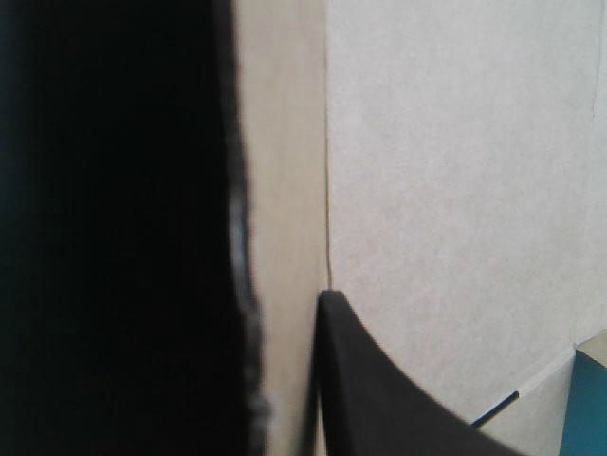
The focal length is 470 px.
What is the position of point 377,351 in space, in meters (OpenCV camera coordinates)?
(0.015, 0.027, 0.088)

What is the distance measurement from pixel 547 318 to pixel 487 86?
13.2cm

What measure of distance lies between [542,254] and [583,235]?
0.130 feet

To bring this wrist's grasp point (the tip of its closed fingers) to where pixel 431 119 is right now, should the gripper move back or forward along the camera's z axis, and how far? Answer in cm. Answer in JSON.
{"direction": "forward", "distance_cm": 3.4}

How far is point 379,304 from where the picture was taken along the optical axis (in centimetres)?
15.7

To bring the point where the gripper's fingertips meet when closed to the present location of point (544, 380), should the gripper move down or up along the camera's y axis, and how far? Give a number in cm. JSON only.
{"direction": "down", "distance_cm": 6.1}

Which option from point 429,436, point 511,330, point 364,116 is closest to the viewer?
point 429,436

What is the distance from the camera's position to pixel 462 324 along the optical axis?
190 millimetres

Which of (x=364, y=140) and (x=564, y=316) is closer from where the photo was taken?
(x=364, y=140)

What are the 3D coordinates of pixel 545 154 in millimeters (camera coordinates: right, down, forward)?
(105, -21, 203)

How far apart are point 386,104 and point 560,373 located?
20.7 centimetres

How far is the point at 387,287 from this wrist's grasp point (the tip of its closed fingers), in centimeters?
4.7

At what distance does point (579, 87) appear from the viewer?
0.208m

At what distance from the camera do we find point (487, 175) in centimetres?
18.0

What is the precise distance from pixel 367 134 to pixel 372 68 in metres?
0.019

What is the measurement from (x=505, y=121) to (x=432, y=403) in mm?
138

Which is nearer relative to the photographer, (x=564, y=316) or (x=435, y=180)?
(x=435, y=180)

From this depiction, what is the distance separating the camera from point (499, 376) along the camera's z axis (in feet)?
0.712

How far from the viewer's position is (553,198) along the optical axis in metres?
0.215

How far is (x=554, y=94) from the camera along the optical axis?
7.76 inches

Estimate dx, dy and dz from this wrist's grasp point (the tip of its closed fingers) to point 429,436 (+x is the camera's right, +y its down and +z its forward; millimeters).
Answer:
(15, -2, -59)

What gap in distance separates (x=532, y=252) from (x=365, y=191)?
0.370 feet

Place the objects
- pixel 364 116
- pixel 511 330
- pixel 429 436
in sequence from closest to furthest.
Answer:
pixel 429 436 → pixel 364 116 → pixel 511 330

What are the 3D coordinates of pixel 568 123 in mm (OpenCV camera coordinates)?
(118, -36, 209)

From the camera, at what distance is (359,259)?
148mm

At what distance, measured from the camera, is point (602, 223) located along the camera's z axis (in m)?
0.253
